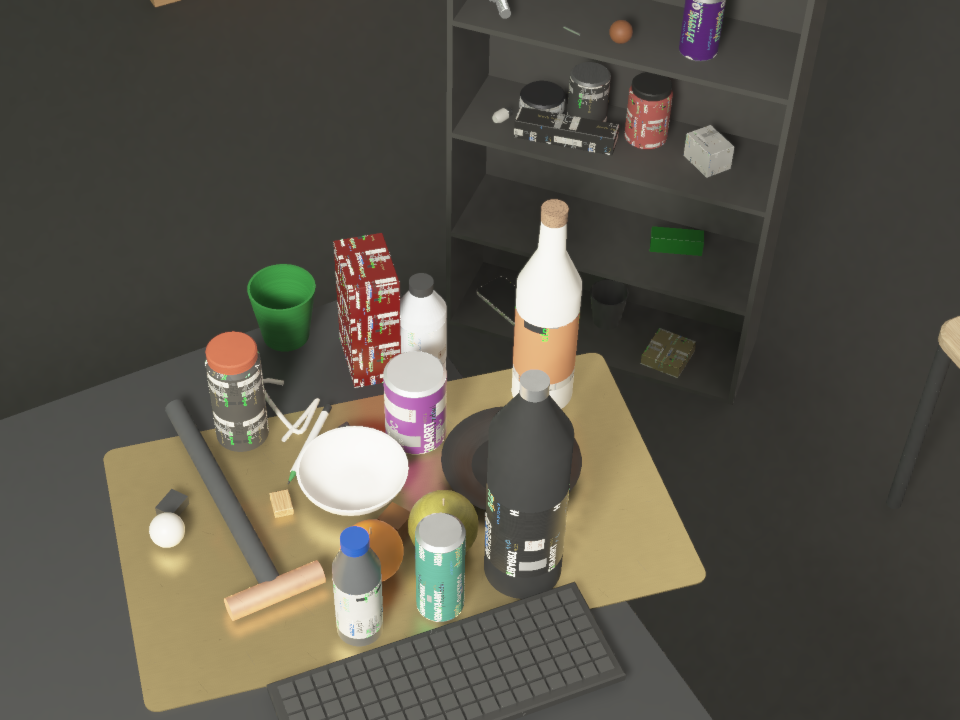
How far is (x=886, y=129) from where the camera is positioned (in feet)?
12.236

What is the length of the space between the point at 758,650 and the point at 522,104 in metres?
1.077

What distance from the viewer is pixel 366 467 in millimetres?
1867

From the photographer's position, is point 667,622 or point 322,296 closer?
point 667,622

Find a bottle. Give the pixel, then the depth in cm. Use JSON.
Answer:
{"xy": [357, 589], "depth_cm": 162.2}

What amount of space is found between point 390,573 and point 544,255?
397 mm

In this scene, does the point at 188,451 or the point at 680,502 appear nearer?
the point at 188,451

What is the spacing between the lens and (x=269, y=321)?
1955 mm

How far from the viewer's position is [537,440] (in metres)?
1.569

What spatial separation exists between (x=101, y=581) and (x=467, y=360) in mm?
1503

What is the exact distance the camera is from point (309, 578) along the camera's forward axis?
5.683 feet

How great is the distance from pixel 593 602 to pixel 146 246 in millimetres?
1928

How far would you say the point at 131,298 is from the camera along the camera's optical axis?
328.6cm

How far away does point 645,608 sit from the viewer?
2.774 meters

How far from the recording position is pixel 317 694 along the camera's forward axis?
5.385 ft

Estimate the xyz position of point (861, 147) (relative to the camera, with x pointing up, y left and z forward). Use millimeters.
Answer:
(499, -895, 3681)

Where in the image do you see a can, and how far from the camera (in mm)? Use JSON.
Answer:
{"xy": [416, 401], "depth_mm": 1813}

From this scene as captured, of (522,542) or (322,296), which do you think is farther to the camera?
(322,296)

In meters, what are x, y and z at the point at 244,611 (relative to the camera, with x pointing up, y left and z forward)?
(-0.274, 0.256, 1.707)
